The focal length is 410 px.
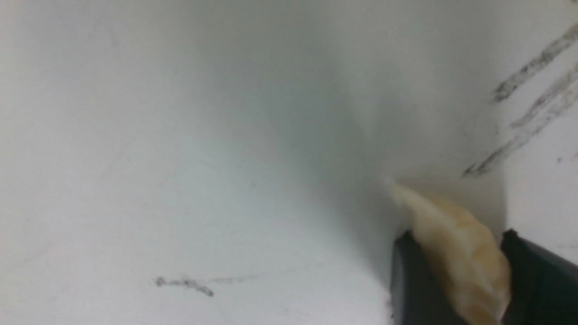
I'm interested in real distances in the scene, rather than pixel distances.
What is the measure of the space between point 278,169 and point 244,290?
3.7cm

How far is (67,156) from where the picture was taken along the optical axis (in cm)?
10.6

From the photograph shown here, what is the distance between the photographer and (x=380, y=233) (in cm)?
11.9

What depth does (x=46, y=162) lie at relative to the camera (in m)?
0.106

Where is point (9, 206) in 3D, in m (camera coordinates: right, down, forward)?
(-0.075, 0.010, 0.107)

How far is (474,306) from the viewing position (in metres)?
0.105

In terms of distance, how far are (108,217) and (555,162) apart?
4.97 inches

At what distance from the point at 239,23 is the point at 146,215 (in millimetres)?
56

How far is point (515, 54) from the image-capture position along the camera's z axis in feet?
0.363

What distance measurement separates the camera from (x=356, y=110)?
0.361 feet

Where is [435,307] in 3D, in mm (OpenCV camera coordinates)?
(28, 28, 84)

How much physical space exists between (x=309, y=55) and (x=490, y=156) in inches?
2.31

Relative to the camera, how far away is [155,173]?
109 millimetres

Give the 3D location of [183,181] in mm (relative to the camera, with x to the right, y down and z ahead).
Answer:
(-31, 3, 110)

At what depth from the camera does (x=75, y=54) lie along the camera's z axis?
0.101 meters

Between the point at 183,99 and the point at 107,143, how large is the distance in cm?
2.3

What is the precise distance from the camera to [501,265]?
108 millimetres
